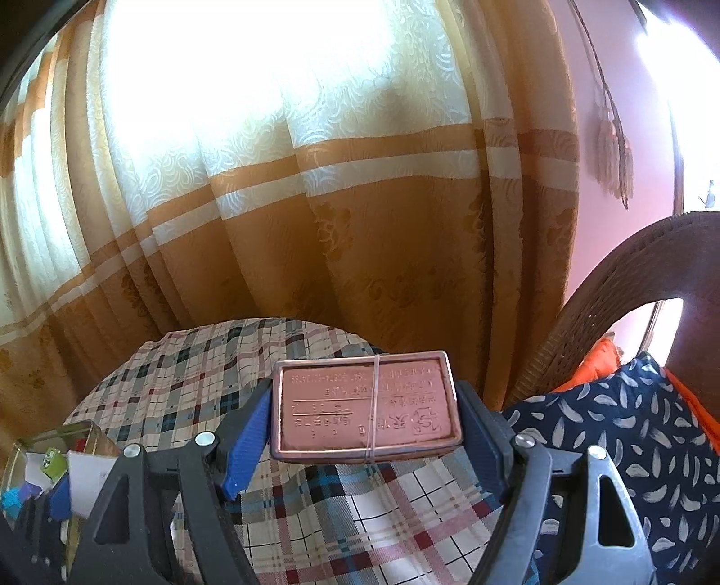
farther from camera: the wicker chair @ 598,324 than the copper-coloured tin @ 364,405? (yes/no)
Yes
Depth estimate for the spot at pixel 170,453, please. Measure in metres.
0.062 m
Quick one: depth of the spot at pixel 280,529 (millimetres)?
125 mm
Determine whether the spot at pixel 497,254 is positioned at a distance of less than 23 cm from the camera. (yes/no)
No
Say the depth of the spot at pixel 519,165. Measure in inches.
8.9 in
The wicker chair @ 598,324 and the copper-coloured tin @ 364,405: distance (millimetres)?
317 mm
